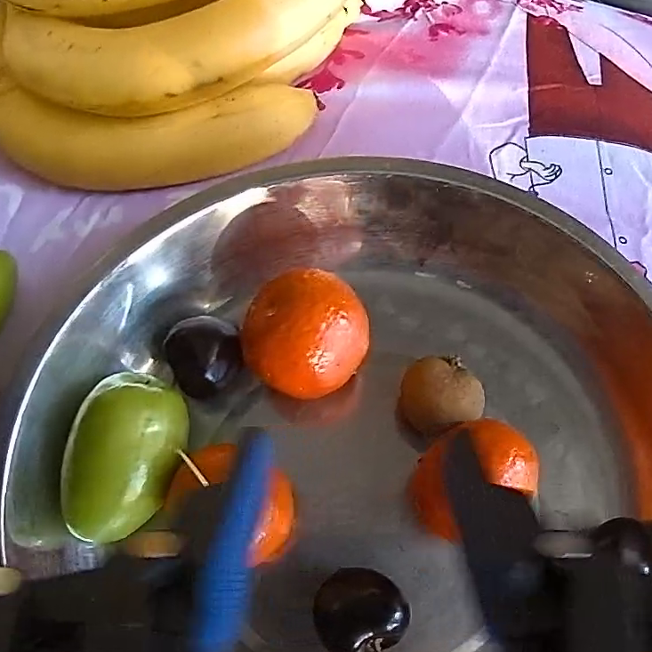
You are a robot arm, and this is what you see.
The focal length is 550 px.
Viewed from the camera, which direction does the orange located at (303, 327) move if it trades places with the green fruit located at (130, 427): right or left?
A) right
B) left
B)
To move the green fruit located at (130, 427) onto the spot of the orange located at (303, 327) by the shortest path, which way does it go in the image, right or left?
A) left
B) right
B)
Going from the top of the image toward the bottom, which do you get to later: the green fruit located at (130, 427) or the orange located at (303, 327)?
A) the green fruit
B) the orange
A)
